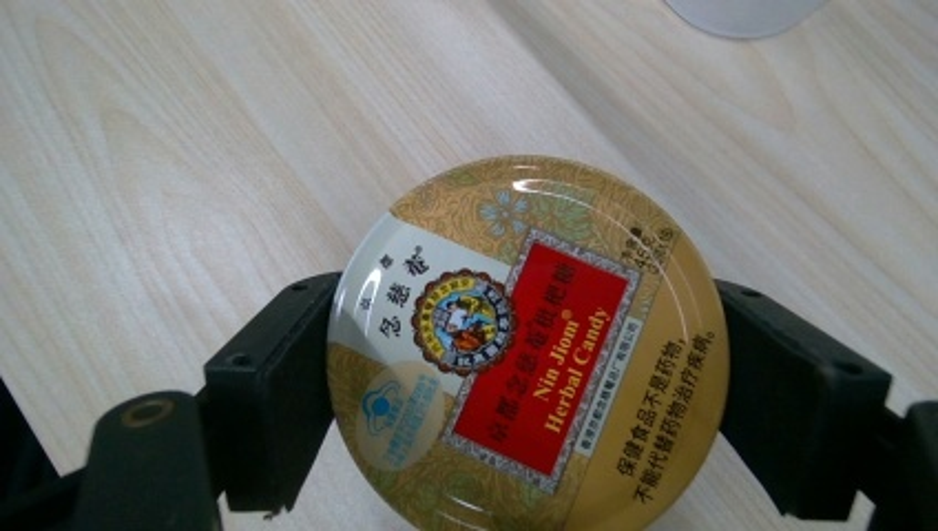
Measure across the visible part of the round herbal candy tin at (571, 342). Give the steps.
Physical span ≈ 5.8 cm
Opposite edges: (330, 342), (726, 342)
Span in the image = 726 - 330 = 396 px
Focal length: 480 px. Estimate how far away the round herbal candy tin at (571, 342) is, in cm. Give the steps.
Distance = focal length · physical span / span in the image = 480 · 5.8 / 396 = 7.0 cm
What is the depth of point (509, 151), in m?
0.152
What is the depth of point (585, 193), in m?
0.072
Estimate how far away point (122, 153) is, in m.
0.154
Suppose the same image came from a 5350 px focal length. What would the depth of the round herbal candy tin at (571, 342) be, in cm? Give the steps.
Distance = focal length · physical span / span in the image = 5350 · 5.8 / 396 = 78.4 cm
